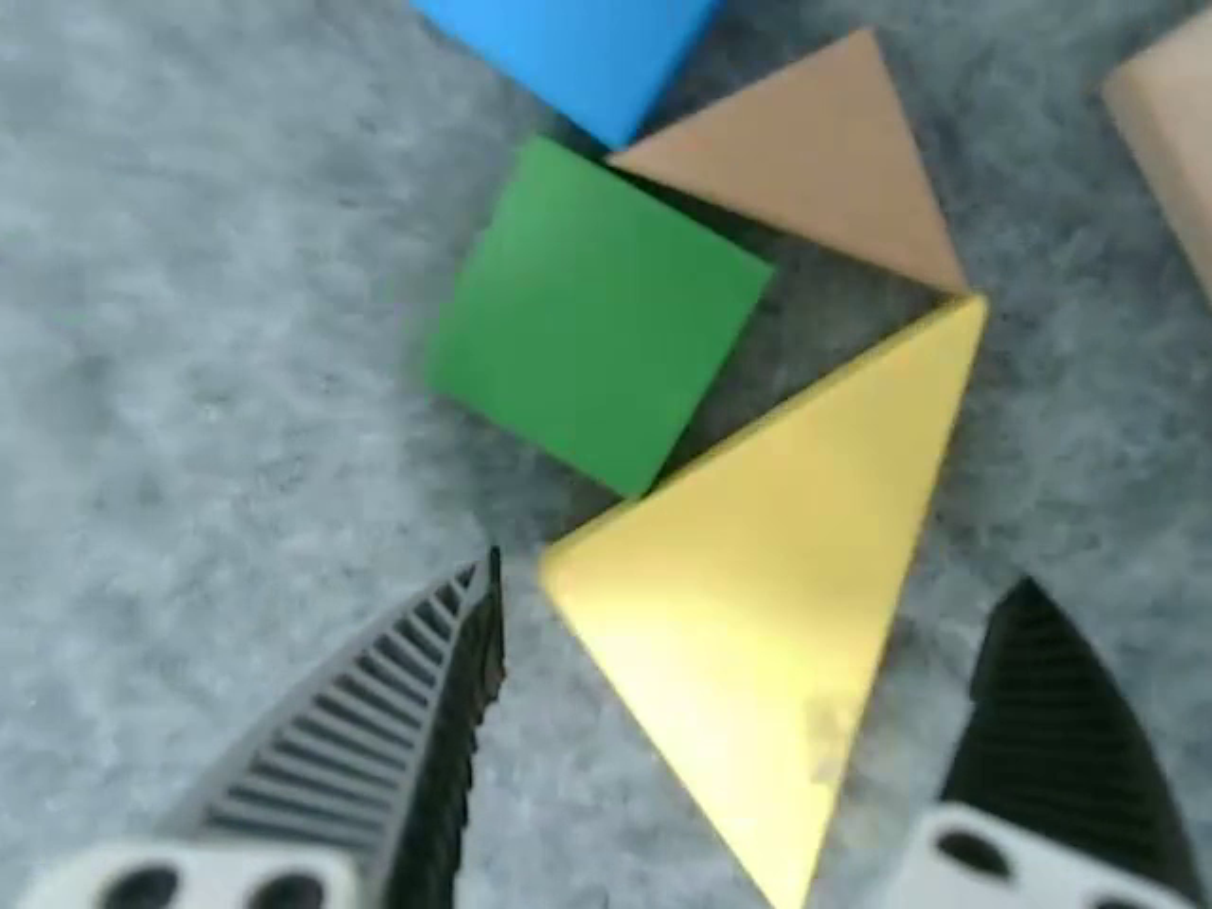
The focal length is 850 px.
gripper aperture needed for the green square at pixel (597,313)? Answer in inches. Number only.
1.4
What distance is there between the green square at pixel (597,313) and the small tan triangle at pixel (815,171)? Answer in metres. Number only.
0.032
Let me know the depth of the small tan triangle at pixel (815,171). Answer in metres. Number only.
0.104
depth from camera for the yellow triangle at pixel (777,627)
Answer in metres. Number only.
0.117
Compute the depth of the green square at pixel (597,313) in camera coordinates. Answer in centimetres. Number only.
11.0
